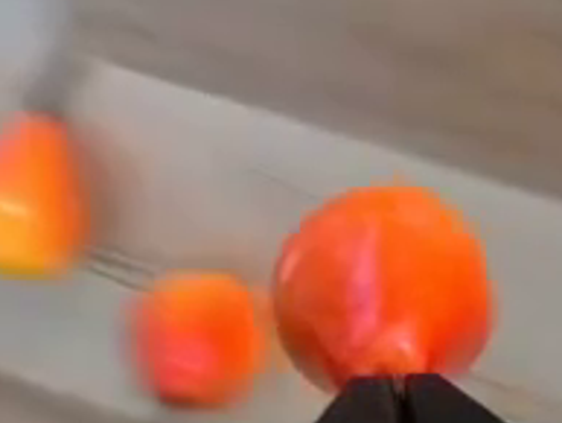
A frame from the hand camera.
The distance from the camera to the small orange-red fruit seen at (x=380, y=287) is 128 millimeters.
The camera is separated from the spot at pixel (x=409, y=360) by 123 millimeters.
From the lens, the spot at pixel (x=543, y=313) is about 202 millimeters away.
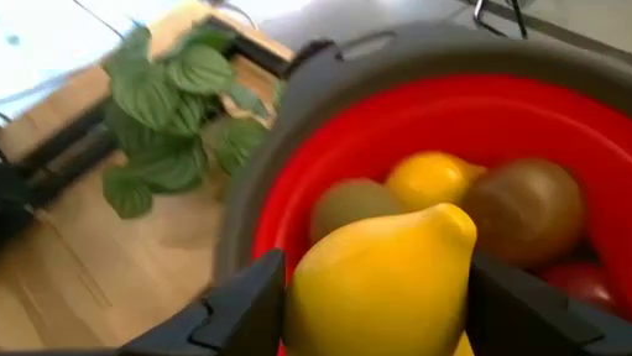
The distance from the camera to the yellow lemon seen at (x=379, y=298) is 84 millimeters.
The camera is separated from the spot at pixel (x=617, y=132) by 168 millimeters.
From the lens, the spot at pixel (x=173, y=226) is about 429 millimeters away.
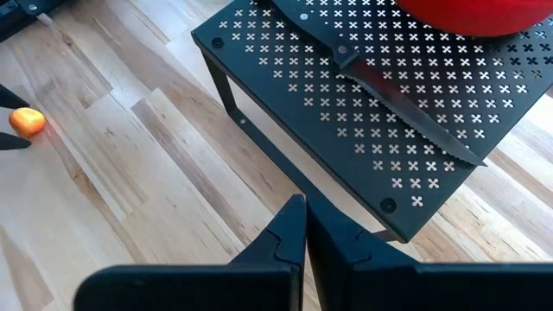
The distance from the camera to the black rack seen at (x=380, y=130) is 189 millimeters.
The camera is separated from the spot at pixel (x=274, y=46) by 213 millimeters.
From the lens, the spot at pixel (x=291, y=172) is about 322 millimeters away.
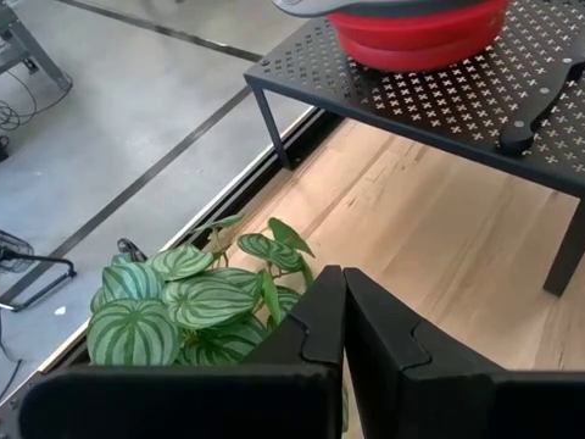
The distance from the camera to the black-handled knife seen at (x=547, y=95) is 262 millimeters.
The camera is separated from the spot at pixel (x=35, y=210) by 2005 millimeters.
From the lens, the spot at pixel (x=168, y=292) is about 254 millimeters away.
